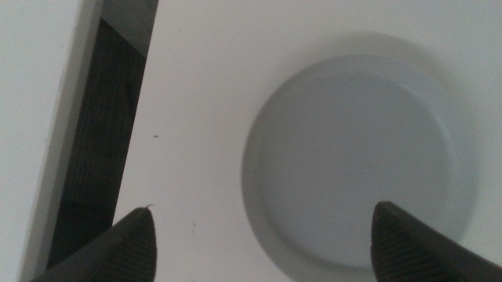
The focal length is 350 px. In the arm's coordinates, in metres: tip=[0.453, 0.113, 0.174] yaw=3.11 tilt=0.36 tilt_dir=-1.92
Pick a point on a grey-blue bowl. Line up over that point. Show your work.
Grey-blue bowl: at (361, 160)
Spot straight below the gripper: (235, 170)
Error right in the picture ~ 0.103 m
Error up in the picture ~ 0.003 m
Picture right, in the arm's axes = (cos(yaw), sin(yaw)) = (cos(3.11), sin(3.11)) = (-1.000, 0.032)
Picture up, in the arm's axes = (-sin(yaw), cos(yaw)) = (-0.032, -1.000)
Move = error right * picture right + error up * picture up = 0.103 * (-1.000, 0.032) + 0.003 * (-0.032, -1.000) = (-0.103, 0.000) m
Goal = tip + move = (0.453, 0.113) + (-0.103, 0.000) = (0.350, 0.113) m
Length of the move = sqrt((-0.103)**2 + 0.000**2) = 0.103 m
Lined up already (within 0.02 m)? 0.103 >= 0.02, so no
